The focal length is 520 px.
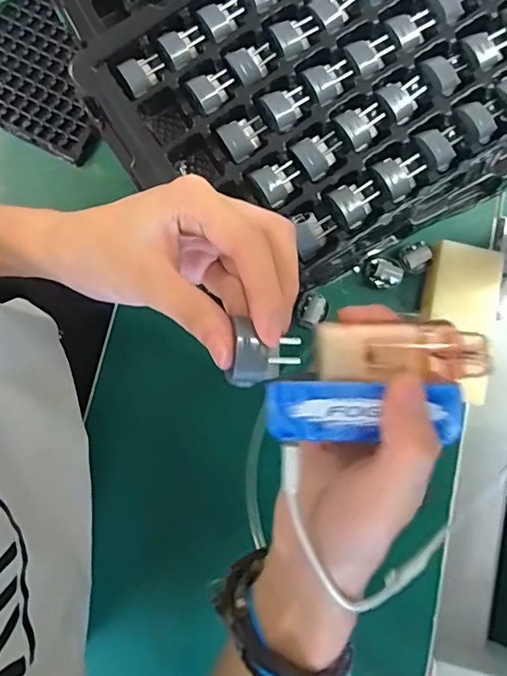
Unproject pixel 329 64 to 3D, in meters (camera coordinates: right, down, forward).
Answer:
(0.048, -0.177, 0.309)

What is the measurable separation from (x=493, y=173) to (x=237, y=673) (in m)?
0.386

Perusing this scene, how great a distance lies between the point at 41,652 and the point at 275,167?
1.000 feet

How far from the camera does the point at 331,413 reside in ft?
0.740

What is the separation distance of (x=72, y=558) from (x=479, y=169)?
418 mm

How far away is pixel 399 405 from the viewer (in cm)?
21.8

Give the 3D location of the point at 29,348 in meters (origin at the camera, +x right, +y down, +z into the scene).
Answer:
(-0.162, 0.003, 0.365)

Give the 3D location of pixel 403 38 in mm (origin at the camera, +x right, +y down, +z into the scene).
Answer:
(96, -195, 312)

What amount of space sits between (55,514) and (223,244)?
0.851 ft

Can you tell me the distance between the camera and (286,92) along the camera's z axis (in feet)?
1.019

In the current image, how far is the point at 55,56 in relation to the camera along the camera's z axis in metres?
1.108

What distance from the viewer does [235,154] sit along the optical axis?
314 mm

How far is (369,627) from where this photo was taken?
0.463 m

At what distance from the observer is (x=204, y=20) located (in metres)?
0.305

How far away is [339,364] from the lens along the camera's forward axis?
0.742 feet

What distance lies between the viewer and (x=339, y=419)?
0.226m

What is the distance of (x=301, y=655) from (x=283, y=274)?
177 millimetres
